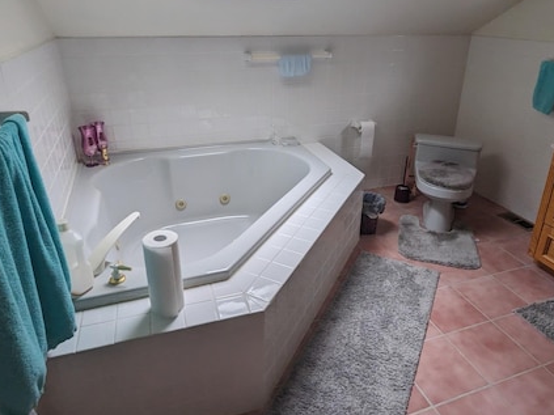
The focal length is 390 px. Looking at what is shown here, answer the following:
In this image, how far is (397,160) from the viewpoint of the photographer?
3317 mm

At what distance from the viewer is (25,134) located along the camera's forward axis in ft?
3.57

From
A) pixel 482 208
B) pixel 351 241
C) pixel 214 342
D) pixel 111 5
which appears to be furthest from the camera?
pixel 482 208

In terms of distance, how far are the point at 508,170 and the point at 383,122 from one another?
102 centimetres

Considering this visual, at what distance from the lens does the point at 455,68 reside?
122 inches

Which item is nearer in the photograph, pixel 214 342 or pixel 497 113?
pixel 214 342

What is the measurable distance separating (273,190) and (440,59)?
174 cm

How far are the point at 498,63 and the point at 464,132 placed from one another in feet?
2.11

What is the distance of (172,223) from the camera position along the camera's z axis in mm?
2600

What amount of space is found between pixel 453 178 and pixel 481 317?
0.94 meters

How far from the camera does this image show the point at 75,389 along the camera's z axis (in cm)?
130

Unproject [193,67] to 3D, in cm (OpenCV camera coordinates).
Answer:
(-52, -88, 242)

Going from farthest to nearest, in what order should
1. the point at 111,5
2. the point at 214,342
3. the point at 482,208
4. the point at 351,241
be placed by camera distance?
the point at 482,208 → the point at 351,241 → the point at 111,5 → the point at 214,342

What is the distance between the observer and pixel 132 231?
2411mm

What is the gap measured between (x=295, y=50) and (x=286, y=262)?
1641 mm

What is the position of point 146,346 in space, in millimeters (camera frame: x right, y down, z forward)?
(-405, 427, 1284)

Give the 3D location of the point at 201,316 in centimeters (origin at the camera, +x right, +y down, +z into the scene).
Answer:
(-24, 35, 133)

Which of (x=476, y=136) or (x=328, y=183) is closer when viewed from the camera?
(x=328, y=183)

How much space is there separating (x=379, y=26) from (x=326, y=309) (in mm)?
1933

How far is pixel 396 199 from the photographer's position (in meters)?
3.16

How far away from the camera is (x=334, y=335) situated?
1.91 m

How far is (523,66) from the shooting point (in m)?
2.62

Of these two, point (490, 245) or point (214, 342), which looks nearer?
point (214, 342)
